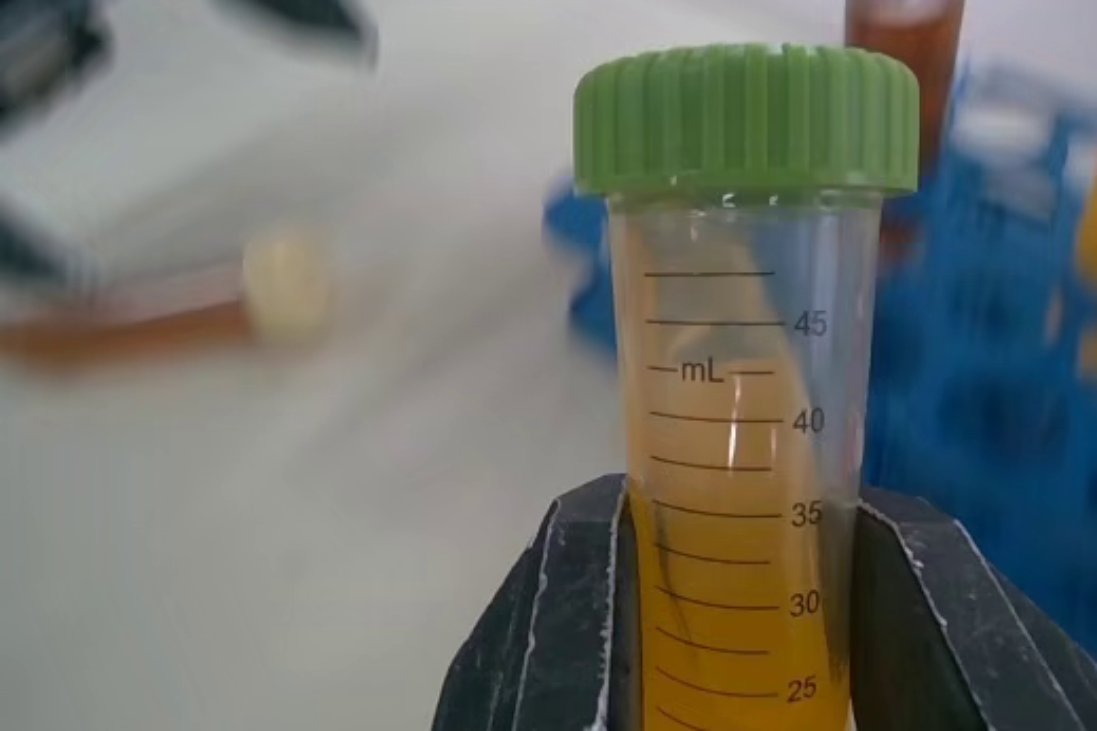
How much jaw opening does the green cap seen at column 715, row 117 require, in centimeters? Answer in a sentence.
=> The true width of the green cap seen at column 715, row 117 is 1.2 centimeters.
I'm curious how long the green cap seen at column 715, row 117 is. Measure in centimeters. Answer in a sentence.
=> The longest visible dimension of the green cap seen at column 715, row 117 is 3.2 centimeters.
Need depth of the green cap seen at column 715, row 117 from the camera. Measure in centimeters. Answer in a sentence.
=> The depth of the green cap seen at column 715, row 117 is 7.1 centimeters.
